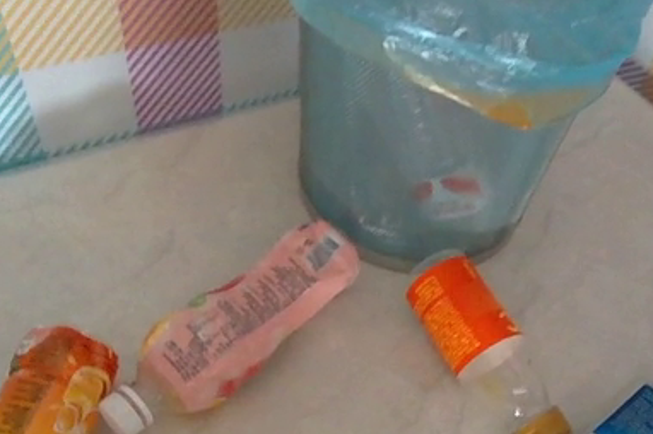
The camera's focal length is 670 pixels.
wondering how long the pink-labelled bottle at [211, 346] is ~8.0 inches.
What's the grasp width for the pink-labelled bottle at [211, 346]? ~2.4 inches.
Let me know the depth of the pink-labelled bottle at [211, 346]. ~17.0 inches.
